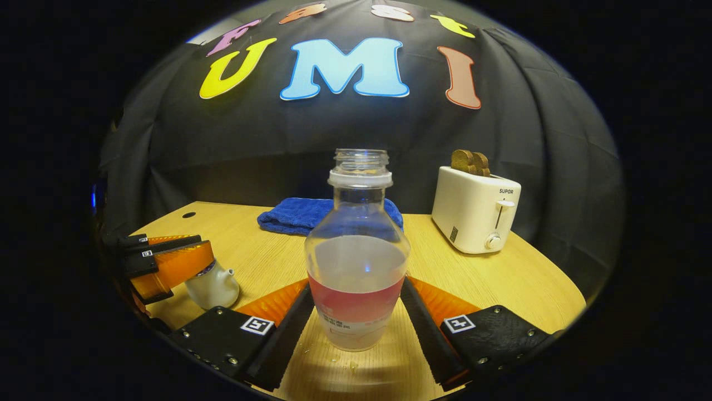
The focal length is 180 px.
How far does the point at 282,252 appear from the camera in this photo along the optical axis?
0.946 feet

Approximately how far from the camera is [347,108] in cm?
39.5

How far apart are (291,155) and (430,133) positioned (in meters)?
0.391

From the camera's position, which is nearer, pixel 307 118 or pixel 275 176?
pixel 307 118

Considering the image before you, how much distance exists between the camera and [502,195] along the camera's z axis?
0.222 meters

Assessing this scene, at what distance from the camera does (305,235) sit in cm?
35.5

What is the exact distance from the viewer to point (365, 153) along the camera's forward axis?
0.071 m

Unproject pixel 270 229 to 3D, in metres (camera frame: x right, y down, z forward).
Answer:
(-0.196, 0.060, 0.355)

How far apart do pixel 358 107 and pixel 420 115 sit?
0.567 feet

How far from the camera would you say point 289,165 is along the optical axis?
0.450 meters

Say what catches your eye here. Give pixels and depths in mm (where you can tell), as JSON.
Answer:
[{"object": "white teapot", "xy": [210, 284]}, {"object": "white toaster", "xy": [475, 208], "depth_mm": 252}, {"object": "clear plastic water bottle", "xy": [357, 262]}]

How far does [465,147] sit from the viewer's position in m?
0.441

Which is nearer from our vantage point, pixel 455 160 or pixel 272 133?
pixel 455 160

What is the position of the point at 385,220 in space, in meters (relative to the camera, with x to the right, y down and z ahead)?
(0.013, 0.008, 0.081)

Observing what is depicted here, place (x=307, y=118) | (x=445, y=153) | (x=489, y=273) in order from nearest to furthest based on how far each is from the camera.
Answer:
(x=489, y=273)
(x=307, y=118)
(x=445, y=153)

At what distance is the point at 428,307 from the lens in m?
0.087

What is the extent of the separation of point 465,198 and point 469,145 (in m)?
0.295

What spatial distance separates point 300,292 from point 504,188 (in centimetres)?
32.4
